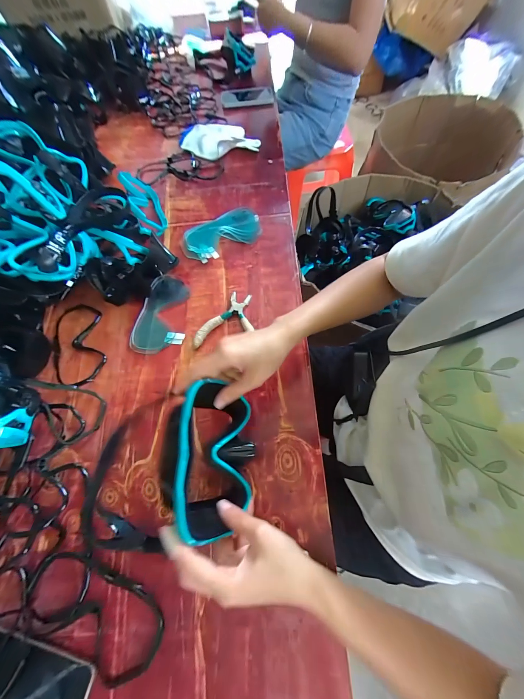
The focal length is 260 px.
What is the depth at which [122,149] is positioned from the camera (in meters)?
0.72

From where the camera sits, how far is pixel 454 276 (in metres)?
0.25

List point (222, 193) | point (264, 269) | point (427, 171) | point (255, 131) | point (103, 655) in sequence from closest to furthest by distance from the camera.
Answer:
point (103, 655) → point (264, 269) → point (222, 193) → point (255, 131) → point (427, 171)

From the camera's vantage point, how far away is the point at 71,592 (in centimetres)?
32.0

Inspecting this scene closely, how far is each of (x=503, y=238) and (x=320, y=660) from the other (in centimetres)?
44.3

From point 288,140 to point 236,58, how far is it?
27.0 centimetres

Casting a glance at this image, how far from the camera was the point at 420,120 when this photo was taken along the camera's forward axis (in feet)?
3.30

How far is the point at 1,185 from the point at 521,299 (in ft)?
2.26

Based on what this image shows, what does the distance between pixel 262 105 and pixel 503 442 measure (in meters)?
0.98

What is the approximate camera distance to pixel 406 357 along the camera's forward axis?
0.30m

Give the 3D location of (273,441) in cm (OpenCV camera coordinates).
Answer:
(1.6, 13.0, 37.3)

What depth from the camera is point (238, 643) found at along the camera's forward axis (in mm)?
289

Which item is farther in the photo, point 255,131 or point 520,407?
point 255,131

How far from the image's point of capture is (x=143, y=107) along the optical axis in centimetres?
77.2

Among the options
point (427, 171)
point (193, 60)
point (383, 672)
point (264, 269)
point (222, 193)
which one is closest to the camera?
point (383, 672)

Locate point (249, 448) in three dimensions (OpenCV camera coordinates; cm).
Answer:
(-1.4, 11.6, 31.2)

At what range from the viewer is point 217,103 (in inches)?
29.59

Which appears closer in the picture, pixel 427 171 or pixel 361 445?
pixel 361 445

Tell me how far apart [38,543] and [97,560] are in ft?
0.30

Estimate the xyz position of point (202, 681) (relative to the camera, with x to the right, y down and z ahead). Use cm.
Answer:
(-6.1, 34.6, 28.2)

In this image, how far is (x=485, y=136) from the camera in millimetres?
1077

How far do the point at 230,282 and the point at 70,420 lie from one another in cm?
34.2

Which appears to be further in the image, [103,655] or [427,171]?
[427,171]
